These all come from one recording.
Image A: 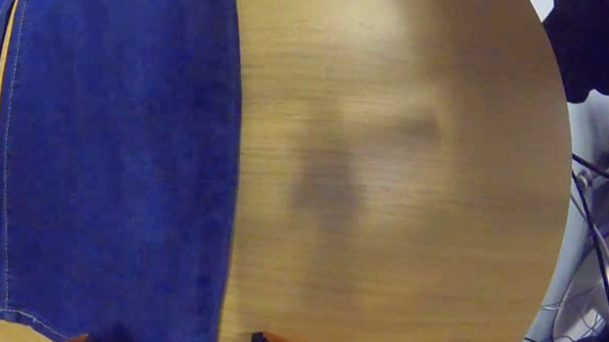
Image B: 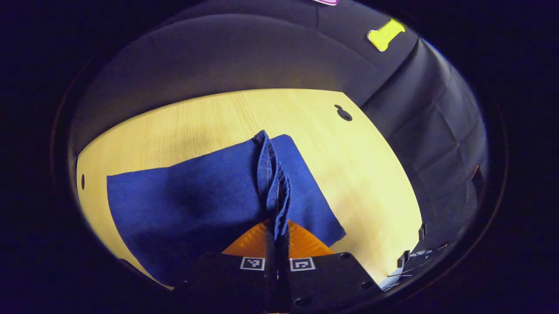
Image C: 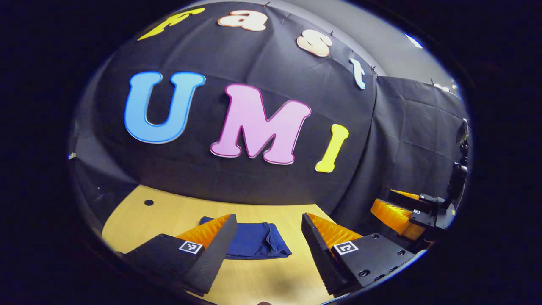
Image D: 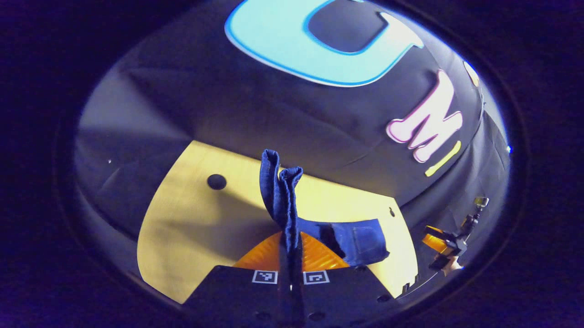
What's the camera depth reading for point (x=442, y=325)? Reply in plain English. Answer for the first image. Roughly 4.6 inches.
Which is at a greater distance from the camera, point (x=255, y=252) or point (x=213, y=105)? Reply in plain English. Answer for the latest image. It's point (x=213, y=105).
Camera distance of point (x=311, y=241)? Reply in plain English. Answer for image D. I'd say 4.8 inches.
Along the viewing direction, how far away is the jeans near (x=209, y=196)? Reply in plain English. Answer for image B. Estimated at 6.6 inches.
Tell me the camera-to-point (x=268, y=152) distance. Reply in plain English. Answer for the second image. 8.3 inches, roughly.
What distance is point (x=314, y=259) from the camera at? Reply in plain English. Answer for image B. It's about 2.7 inches away.
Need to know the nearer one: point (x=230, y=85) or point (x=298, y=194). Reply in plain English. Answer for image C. Should be point (x=230, y=85).
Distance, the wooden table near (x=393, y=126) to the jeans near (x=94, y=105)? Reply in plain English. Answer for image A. 5.3 inches
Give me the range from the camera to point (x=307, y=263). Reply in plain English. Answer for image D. The camera is 3.4 inches from point (x=307, y=263).
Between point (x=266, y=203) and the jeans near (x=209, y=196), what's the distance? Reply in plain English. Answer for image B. About 3.1 inches, straight-line.
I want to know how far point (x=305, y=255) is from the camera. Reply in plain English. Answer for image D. 3.8 inches from the camera.
